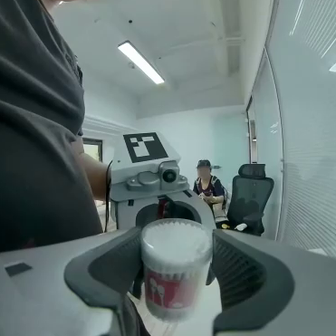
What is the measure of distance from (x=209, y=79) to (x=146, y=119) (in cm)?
210.5

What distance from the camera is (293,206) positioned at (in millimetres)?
769

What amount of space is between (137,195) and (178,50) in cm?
322.7

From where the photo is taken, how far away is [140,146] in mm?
182

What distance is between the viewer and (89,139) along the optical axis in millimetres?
3004

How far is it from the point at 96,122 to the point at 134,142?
2.877 metres

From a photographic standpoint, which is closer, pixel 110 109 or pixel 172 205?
pixel 172 205

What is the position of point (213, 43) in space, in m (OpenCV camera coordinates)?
(0.744, -2.159, 1.765)

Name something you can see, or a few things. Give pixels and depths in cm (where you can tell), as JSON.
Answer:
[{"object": "red label", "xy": [172, 285]}, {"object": "seated person", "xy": [205, 182], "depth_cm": 167.2}]

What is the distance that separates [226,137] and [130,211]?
326.5 centimetres

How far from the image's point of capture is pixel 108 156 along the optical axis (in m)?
3.435

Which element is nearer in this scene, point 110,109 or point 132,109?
point 110,109

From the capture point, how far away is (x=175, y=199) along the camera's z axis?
0.551ft

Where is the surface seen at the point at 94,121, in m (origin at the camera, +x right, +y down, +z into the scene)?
(-1.458, -0.893, 2.476)

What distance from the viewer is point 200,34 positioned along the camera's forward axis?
5.902ft

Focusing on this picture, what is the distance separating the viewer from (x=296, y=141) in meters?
0.728

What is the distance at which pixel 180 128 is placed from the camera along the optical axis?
3.458 meters

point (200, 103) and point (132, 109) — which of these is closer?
point (200, 103)
